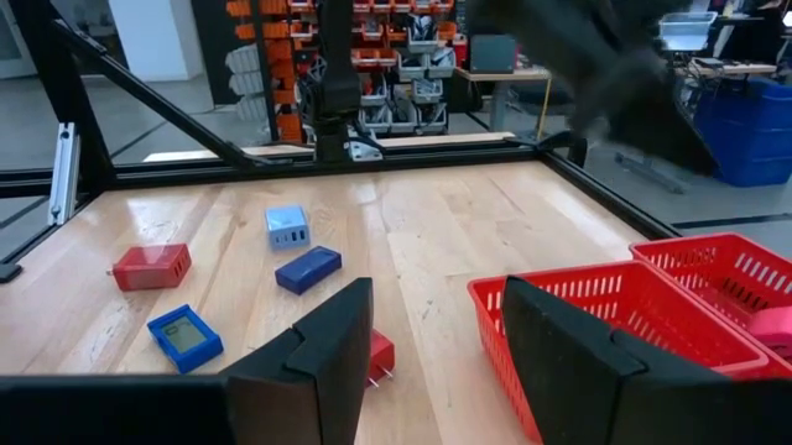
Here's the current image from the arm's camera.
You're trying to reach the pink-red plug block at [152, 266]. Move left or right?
Left.
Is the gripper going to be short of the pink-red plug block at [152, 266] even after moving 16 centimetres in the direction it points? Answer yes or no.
Yes.
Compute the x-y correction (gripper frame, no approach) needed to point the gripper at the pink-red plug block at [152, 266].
Left: 25.1 centimetres, down: 12.0 centimetres.
